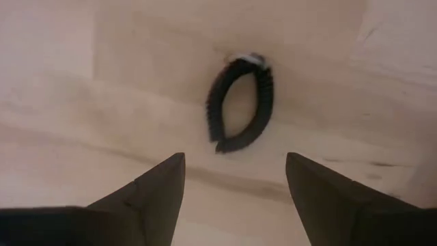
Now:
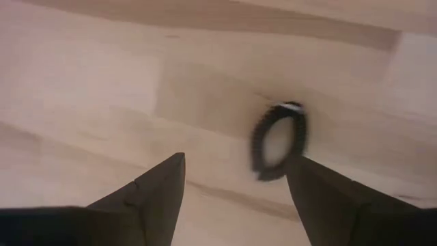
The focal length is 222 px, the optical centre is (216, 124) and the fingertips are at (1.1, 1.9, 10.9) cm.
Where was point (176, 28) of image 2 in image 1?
out of view
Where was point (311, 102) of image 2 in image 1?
[275, 55]
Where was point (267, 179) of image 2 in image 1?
[227, 151]
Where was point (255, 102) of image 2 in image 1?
[211, 57]
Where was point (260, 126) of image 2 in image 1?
[218, 86]
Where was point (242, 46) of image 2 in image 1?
out of view
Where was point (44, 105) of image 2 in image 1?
out of view
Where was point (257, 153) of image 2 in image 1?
[215, 120]
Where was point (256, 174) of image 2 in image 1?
[214, 145]
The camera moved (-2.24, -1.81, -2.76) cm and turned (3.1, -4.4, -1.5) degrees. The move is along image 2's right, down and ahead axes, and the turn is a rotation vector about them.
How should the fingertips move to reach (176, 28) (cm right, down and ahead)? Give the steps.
In image 1: out of view, so can't triangulate
Depth: about 17.0 cm
Right of the camera = (x - centre x) * depth / focal length = (176 - 216) * 17.0 / 222 = -3.1 cm
Down from the camera = (y - centre y) * depth / focal length = (28 - 124) * 17.0 / 222 = -7.4 cm
From the fingertips = (right, down, depth) - fingertips = (-3.1, -7.4, 17.0) - (1.1, 1.9, 10.9) = (-4.2, -9.3, 6.1) cm
Would closing now pinch that exact spot? no
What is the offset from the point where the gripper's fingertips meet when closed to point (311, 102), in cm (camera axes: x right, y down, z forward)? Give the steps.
In image 1: (275, 55)
Lens distortion: small
With the camera's turn undone = (275, 55) rotated by (-3.1, 4.4, 1.5) degrees = (294, 68)
Shift in y = 68 - 102 = -34 px
Pixels from centre = 68 - 124 = -56 px
Depth = (focal length * move down - pixels from centre * move ahead) / shift = (222 * (-1.81) - (-56) * (-2.76)) / (-34) = (-401.82 - 154.56) / (-34) = -556.38 / (-34) = 16.4 cm
Right of the camera = (x - centre x) * depth / focal length = (311 - 216) * 16.4 / 222 = 7.0 cm
Down from the camera = (y - centre y) * depth / focal length = (102 - 124) * 16.4 / 222 = -1.6 cm
From the fingertips = (right, down, depth) - fingertips = (7.0, -1.6, 16.4) - (1.1, 1.9, 10.9) = (5.9, -3.5, 5.5) cm
Would closing now pinch that exact spot? no
